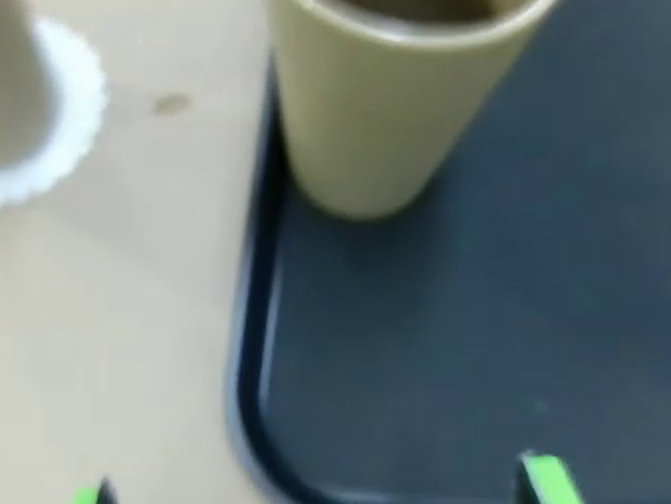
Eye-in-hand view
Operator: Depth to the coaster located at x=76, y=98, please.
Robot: ~12.9 inches.
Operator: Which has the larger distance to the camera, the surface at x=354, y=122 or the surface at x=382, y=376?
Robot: The surface at x=382, y=376.
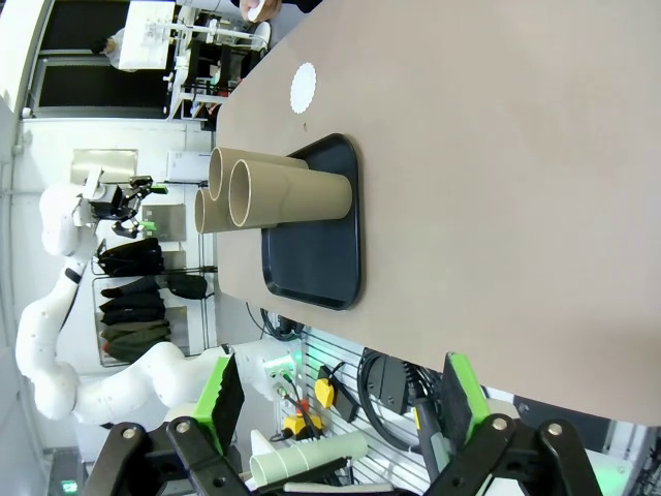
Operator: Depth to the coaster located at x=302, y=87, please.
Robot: ~25.4 inches.
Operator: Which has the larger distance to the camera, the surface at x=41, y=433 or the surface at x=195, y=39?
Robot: The surface at x=41, y=433.
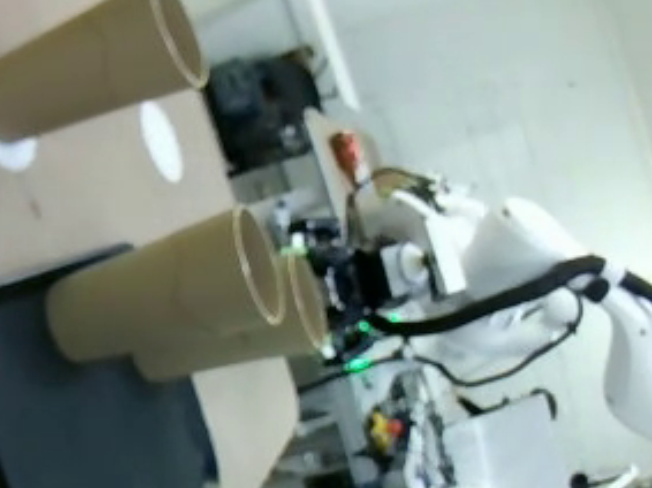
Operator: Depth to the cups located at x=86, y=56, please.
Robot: ~21.8 inches.
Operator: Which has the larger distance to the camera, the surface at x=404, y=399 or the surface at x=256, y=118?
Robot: The surface at x=256, y=118.
